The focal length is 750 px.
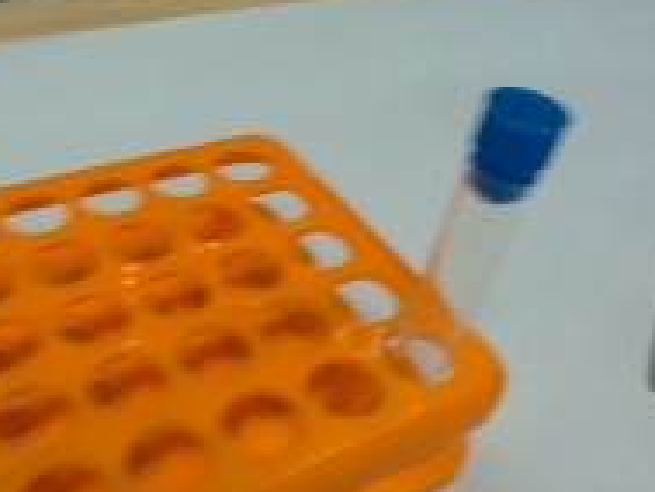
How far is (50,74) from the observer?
361 millimetres

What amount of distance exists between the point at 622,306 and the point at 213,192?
16.4 cm

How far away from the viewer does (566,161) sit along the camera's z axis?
0.372m

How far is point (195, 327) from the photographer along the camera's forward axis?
0.185 m

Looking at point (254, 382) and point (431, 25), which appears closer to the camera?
point (254, 382)

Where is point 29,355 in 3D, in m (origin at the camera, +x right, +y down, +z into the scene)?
(-0.071, 0.026, 0.173)

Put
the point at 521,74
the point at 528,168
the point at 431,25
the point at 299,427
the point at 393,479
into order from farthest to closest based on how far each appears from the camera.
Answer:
the point at 431,25 → the point at 521,74 → the point at 393,479 → the point at 299,427 → the point at 528,168

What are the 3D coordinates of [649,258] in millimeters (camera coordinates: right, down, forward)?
(130, 5, 322)

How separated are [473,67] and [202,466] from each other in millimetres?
334

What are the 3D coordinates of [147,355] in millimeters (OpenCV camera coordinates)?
(-43, 26, 176)

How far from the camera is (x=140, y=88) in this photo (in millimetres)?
365

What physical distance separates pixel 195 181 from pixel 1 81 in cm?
15.7

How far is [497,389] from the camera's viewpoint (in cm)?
19.0

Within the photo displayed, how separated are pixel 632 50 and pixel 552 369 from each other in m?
0.302

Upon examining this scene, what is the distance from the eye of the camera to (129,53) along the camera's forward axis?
390 millimetres

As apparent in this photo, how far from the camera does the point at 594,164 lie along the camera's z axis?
374 mm

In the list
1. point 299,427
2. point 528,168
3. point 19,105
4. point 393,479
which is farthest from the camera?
point 19,105

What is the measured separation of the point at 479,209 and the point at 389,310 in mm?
58

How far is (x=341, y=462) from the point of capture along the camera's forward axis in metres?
0.167

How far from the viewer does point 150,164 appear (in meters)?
0.234

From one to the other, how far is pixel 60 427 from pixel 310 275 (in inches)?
3.07

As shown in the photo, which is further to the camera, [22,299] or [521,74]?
[521,74]

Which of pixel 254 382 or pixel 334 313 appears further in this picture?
pixel 334 313
